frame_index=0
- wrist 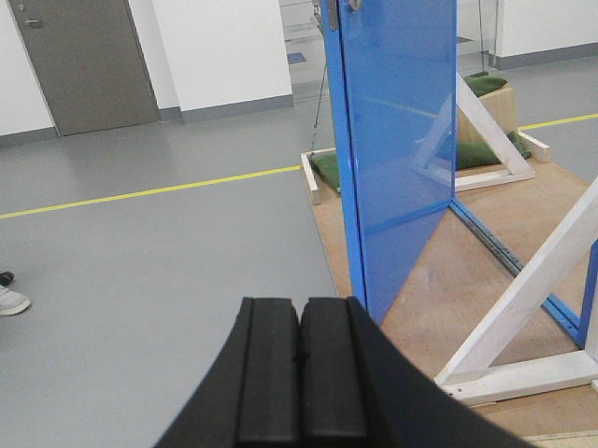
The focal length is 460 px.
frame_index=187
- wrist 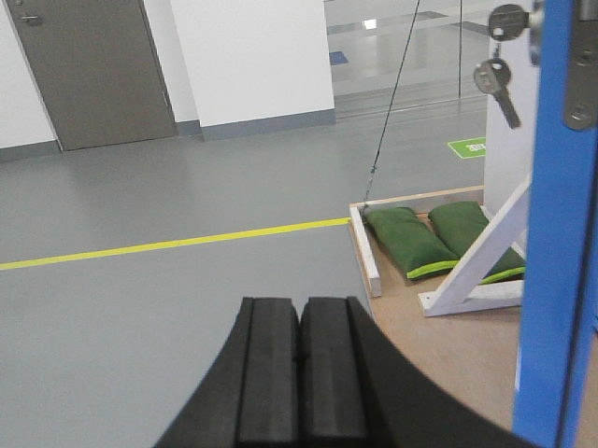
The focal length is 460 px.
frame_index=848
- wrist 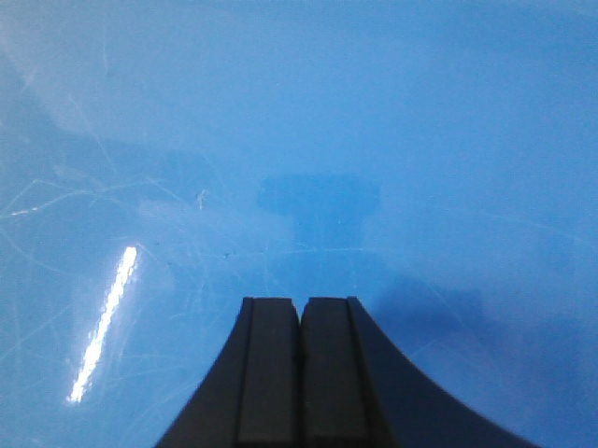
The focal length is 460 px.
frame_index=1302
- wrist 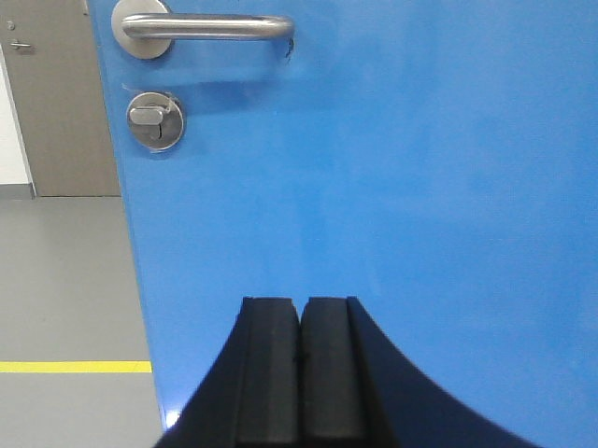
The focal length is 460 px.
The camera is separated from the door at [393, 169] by 0.4 meters.
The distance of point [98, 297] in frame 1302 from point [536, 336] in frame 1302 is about 1.9 meters.
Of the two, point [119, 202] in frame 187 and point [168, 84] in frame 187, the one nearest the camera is point [119, 202] in frame 187.
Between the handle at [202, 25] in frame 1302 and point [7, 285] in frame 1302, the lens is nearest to the handle at [202, 25] in frame 1302.
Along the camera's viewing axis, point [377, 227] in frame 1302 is 0.5 meters out.
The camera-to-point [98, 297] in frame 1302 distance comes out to 2.0 meters.
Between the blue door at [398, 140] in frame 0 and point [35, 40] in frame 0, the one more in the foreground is the blue door at [398, 140] in frame 0.
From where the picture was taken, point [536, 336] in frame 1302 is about 0.5 meters away.
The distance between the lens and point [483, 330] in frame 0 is 1.1 meters.
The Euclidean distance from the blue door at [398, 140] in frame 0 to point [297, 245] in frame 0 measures 0.8 meters.
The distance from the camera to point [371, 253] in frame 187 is 1.6 meters.
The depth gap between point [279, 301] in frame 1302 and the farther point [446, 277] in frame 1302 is 0.4 meters.
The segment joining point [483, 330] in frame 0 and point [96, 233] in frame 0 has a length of 1.9 meters.
